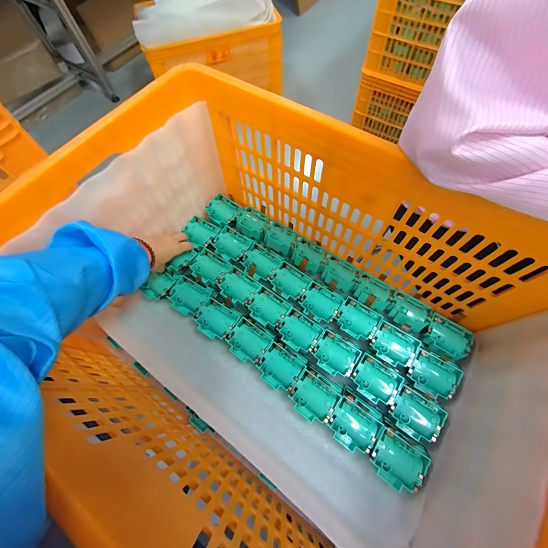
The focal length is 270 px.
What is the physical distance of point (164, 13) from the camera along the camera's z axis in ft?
3.639

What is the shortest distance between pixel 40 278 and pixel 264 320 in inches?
13.39

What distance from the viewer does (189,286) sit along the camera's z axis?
53.5cm

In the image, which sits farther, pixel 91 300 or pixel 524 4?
pixel 91 300

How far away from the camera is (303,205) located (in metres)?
0.506

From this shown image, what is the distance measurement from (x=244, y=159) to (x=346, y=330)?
1.240 ft

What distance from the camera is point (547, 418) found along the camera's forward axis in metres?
0.287

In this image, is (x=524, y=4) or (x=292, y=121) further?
(x=292, y=121)

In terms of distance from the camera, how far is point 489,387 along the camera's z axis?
0.393m

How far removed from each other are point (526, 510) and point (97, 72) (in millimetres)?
2392

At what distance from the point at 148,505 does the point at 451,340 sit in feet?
1.626

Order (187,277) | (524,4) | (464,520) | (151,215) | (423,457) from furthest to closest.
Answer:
(187,277), (151,215), (423,457), (464,520), (524,4)

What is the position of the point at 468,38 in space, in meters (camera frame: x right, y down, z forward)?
(0.176, -0.213, 0.241)

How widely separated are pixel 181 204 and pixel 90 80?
5.908ft

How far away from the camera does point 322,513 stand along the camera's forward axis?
376mm

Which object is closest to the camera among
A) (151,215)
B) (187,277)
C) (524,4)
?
(524,4)

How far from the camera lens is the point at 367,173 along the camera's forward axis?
1.208ft

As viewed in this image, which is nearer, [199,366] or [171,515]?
[171,515]

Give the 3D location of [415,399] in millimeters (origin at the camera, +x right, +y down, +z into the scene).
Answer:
(233, 207, 440)

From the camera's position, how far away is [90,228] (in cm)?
33.0

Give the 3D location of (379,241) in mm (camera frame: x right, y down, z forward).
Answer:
(181, -55, 458)

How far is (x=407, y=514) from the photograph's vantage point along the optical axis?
0.382 metres

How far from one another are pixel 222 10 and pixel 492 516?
1.701 metres
